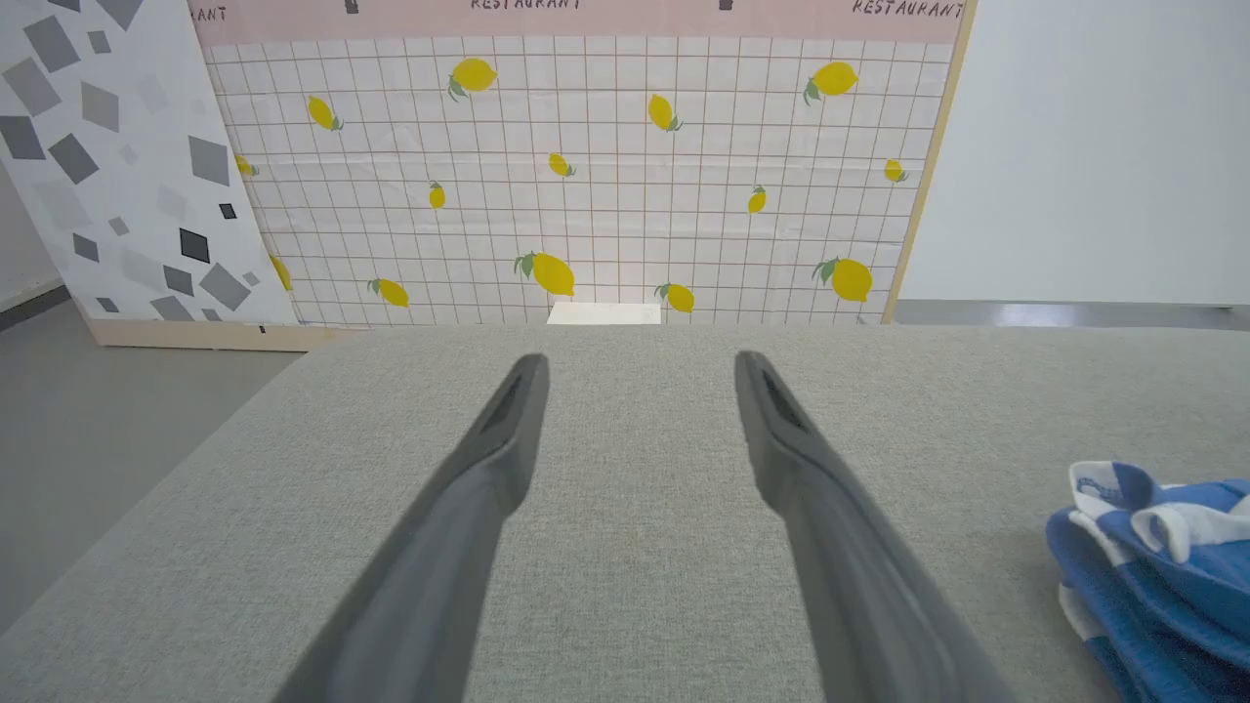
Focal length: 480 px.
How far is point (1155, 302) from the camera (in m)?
1.10
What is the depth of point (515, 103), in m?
0.79
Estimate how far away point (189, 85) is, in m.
0.79
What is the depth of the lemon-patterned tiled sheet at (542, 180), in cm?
87.2
